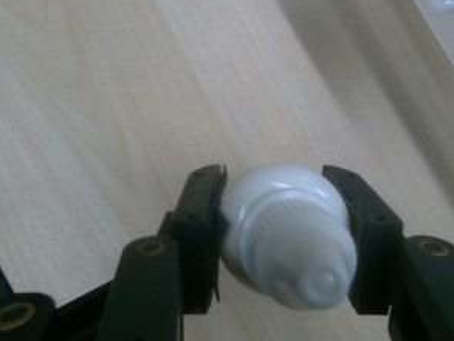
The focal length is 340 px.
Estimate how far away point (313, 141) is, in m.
0.149
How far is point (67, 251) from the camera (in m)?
0.139
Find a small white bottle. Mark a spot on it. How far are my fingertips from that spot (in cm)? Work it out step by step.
Where the fingertips would meet: pixel (265, 194), depth ≈ 11.2 cm
Small white bottle: pixel (288, 251), depth ≈ 6.7 cm
Ahead = object depth - fingertip depth = 6.7 - 11.2 = -4.5 cm
Right of the fingertips ≈ 0.1 cm
Down from the fingertips ≈ 0.8 cm
Total distance = √(ahead² + right² + down²) = √((-4.5)² + 0.1² + 0.8²) = 4.6 cm
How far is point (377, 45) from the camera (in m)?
0.153
